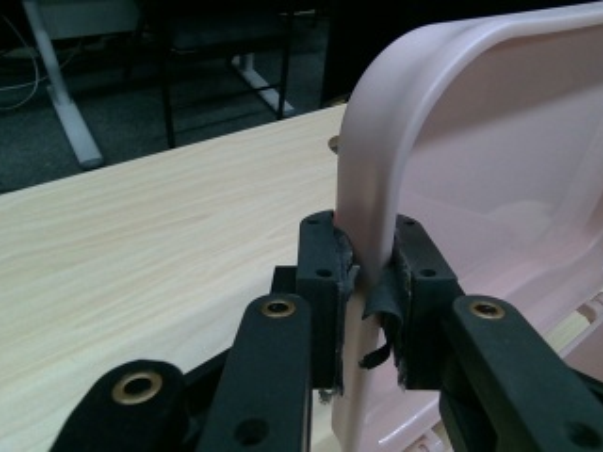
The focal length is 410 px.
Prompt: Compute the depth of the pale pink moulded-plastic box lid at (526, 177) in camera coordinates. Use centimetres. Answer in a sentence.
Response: The depth of the pale pink moulded-plastic box lid at (526, 177) is 18 cm.

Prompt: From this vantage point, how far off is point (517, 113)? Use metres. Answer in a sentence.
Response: The distance from the camera to point (517, 113) is 0.15 m.

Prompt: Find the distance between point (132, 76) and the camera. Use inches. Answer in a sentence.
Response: Point (132, 76) lies at roughly 69 in from the camera.

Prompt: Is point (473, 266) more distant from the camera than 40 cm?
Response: No.

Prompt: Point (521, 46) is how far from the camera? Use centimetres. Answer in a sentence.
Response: Relative to the camera, point (521, 46) sits at a depth of 13 cm.

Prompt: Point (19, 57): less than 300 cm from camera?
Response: Yes.

